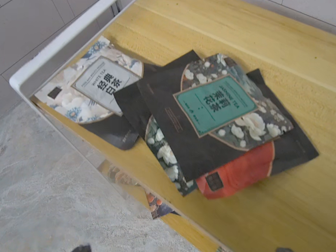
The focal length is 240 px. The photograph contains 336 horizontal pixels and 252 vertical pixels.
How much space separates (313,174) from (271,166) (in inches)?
1.19

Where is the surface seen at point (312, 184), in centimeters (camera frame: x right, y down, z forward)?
(9.4, 3.5, 15.5)

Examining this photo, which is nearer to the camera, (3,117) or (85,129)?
(85,129)

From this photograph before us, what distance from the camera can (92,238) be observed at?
488 mm

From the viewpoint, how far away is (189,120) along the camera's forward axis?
0.163m

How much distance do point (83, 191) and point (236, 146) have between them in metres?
0.454

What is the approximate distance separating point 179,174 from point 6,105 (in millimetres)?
725

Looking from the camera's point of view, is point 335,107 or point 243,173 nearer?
point 243,173

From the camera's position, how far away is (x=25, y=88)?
200mm

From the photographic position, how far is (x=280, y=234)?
0.145 metres

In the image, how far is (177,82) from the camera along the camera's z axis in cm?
18.1

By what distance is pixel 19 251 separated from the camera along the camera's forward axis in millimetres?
494

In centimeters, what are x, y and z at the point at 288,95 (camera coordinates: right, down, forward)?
(9.5, -2.2, 18.7)

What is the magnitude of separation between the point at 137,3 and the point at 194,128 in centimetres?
16.2

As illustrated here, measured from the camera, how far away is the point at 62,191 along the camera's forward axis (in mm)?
539

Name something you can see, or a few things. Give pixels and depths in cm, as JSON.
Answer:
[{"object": "white tea bag", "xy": [99, 85], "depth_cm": 20.2}, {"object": "red tea bag", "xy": [239, 176], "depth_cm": 14.9}, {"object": "teal-labelled tea bag", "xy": [211, 108], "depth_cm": 16.8}]

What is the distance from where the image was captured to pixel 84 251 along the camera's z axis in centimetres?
9.1

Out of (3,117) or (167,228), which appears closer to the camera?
(167,228)
